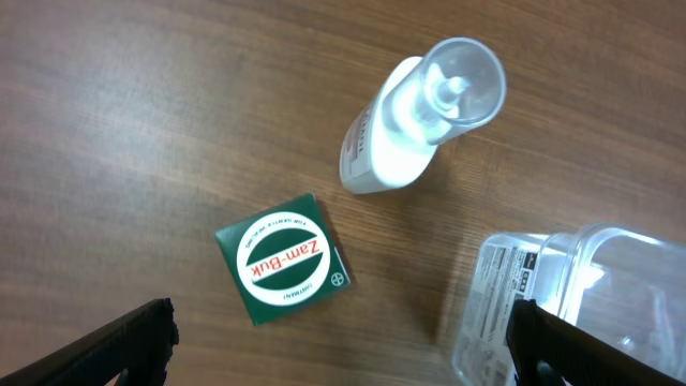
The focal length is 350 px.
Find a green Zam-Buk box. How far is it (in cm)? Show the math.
Pixel: (280, 251)
Edge pixels: (235, 280), (331, 238)
Span in the image = sqrt((331 - 235)^2 + (280 - 238)^2) = 105 px
Real span: about 6.2 cm
Distance = focal length * real span / span in the image = 350 * 6.2 / 105 = 20.7 cm
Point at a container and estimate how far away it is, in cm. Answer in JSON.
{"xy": [601, 275], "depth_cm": 27.8}
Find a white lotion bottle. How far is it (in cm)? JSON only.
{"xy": [440, 98], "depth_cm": 11.9}
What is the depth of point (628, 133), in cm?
28.9
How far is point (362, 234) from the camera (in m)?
0.24
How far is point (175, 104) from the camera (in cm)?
22.7
